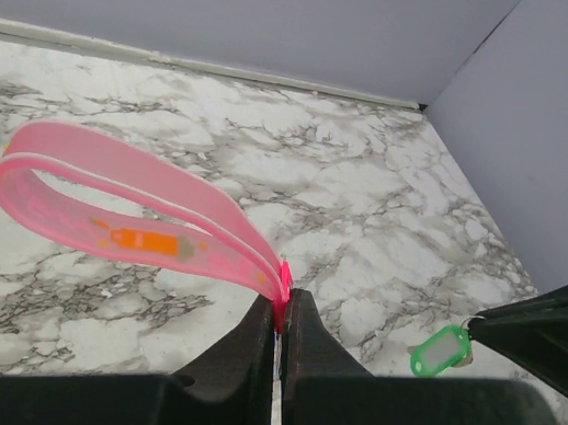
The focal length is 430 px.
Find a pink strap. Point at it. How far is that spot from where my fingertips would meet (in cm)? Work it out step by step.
Where the fingertips would meet: at (283, 300), depth ≈ 14.9 cm
Pink strap: at (224, 247), depth ≈ 12.8 cm
Forward = object depth − fingertip depth = 12.8 − 14.9 = -2.1 cm
Right of the fingertips ≈ -1.7 cm
Down from the fingertips ≈ -1.8 cm
Total distance = √(forward² + right² + down²) = √((-2.1)² + (-1.7)² + (-1.8)²) = 3.2 cm
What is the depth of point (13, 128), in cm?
39.6
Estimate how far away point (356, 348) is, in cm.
45.3
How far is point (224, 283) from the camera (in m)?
0.417
